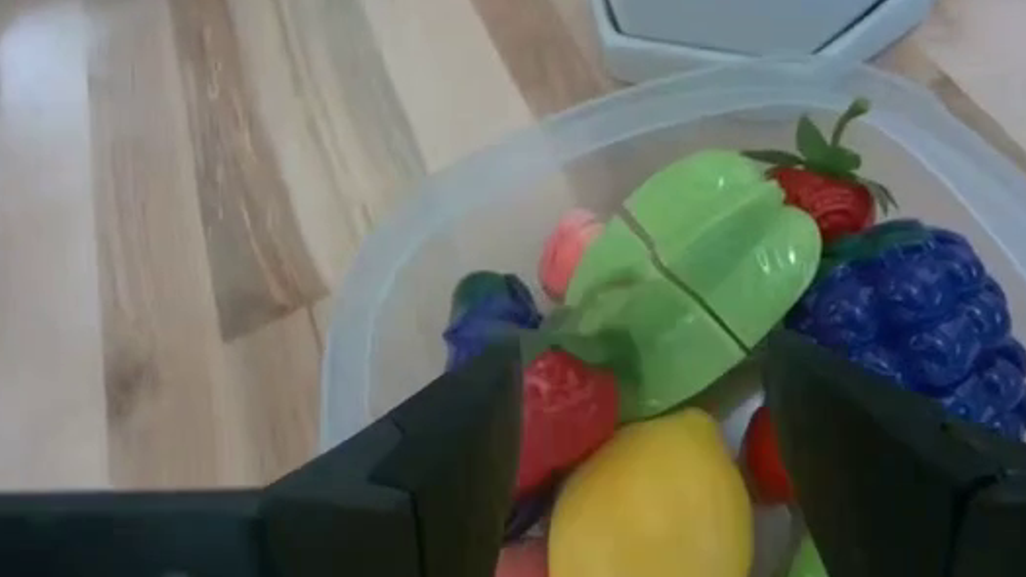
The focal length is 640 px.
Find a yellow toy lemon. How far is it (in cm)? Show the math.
Pixel: (649, 536)
Endpoints: (557, 501), (747, 501)
Size in pixels = 747 − 557 = 190 px
True size ≈ 3.9 cm
Depth = focal length × true size / size in pixels = 640 × 3.9 / 190 = 13.1 cm
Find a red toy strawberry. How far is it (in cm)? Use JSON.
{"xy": [819, 180], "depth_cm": 16.4}
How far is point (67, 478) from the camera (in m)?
0.205
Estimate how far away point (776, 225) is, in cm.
14.4
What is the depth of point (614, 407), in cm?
13.3
